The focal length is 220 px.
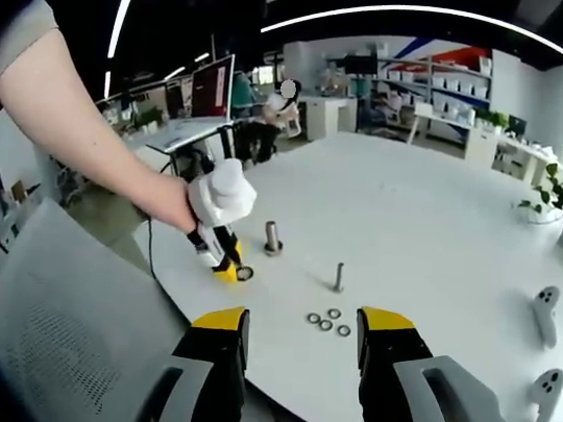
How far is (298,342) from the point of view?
0.840 ft

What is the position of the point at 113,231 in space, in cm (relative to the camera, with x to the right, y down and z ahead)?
(-188.6, 22.3, 192.8)

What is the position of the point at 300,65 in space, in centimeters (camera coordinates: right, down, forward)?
(46.5, -394.7, 501.0)

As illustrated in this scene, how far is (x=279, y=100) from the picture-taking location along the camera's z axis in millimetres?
2628

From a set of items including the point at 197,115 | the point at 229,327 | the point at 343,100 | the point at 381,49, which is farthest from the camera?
the point at 381,49

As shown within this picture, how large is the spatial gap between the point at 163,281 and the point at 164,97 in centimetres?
566.5

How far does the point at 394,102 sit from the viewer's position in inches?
147.38

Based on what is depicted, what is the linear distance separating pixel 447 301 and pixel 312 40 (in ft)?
20.82

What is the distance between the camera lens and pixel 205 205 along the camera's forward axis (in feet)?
0.83

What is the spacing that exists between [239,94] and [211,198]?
2.25 metres

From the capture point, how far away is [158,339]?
0.26 m

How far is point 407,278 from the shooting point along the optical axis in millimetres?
318

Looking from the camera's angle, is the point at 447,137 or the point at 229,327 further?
the point at 447,137

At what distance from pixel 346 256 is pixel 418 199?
0.32m

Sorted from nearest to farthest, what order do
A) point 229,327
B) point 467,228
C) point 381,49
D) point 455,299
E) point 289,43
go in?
1. point 229,327
2. point 455,299
3. point 467,228
4. point 381,49
5. point 289,43

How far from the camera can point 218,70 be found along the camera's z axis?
2.235ft

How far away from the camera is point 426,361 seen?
0.164 feet

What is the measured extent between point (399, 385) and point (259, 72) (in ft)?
20.88

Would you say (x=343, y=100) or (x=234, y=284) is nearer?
(x=234, y=284)

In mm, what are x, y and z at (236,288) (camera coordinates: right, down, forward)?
(-76, 128, 347)

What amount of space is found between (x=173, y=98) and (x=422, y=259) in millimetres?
5792

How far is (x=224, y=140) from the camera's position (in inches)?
35.64

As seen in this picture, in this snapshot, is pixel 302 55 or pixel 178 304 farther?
pixel 302 55
